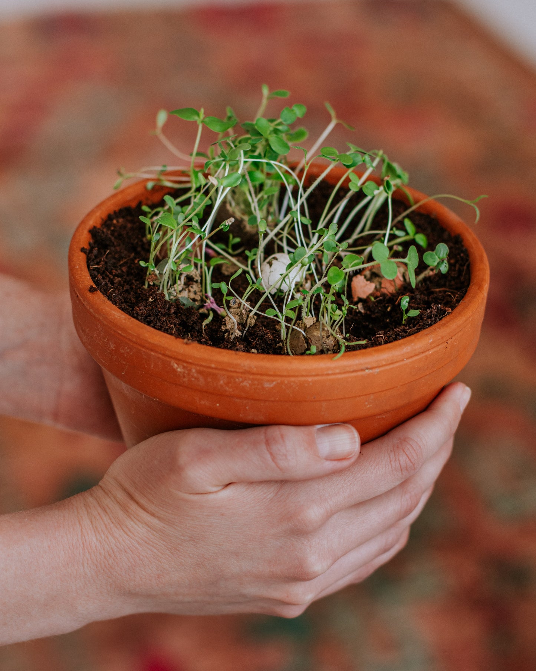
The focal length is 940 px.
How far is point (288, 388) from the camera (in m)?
0.390
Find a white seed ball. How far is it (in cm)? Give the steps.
Position in the image: (276, 272)
Endpoints: (267, 258), (290, 287)
Apparent span = √((290 − 267)² + (287 − 258)²) = 37 px
True span ≈ 1.8 cm
Distance from the camera = focal length × true span / apparent span = 940 × 1.8 / 37 = 45.7 cm
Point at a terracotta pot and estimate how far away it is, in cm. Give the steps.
Position in the image: (266, 379)
Endpoints: (89, 352), (464, 362)
Apparent span = √((464 − 89)² + (362 − 352)²) = 375 px
True span ≈ 16.1 cm
Distance from the camera = focal length × true span / apparent span = 940 × 16.1 / 375 = 40.4 cm
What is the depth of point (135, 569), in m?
0.440
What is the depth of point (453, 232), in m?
0.492
